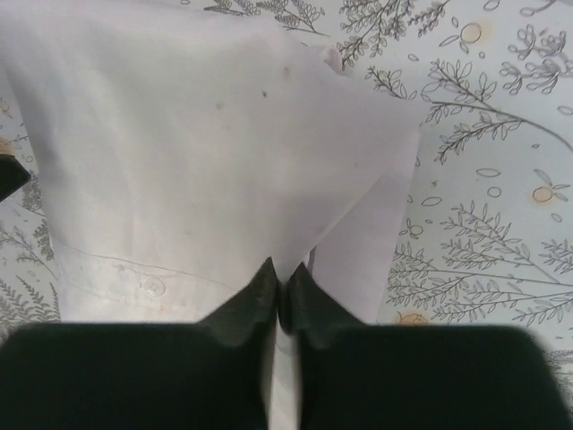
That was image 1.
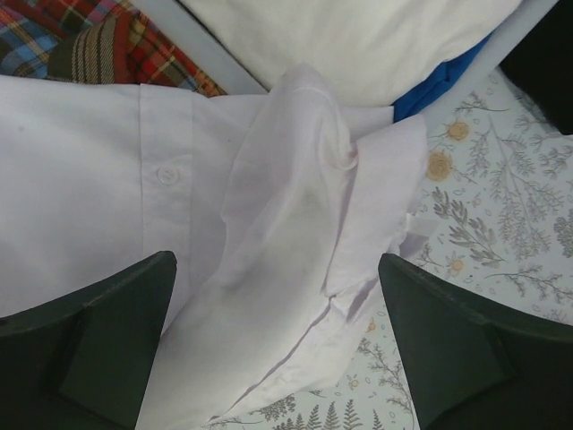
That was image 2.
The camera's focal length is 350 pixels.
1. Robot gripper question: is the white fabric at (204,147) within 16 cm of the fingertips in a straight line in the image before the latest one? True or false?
True.
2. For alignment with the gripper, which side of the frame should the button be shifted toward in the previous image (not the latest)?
Right.
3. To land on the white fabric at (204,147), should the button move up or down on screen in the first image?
Up.
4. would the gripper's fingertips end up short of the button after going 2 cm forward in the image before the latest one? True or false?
True.
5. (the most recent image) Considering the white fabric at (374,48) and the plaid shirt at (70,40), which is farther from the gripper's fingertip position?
The plaid shirt.
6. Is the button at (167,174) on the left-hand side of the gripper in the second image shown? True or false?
True.
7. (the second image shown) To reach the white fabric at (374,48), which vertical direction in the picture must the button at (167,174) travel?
Up.
